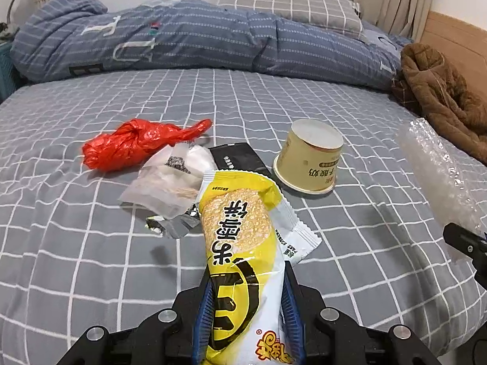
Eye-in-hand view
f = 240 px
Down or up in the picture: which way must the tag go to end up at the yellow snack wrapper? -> Down
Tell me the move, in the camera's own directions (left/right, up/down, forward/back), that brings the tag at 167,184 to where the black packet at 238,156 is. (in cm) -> Right: 6.8 cm, up: 4.6 cm, forward: 8.4 cm
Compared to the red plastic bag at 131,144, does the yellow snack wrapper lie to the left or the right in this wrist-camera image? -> Right
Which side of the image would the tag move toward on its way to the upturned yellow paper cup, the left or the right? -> Right
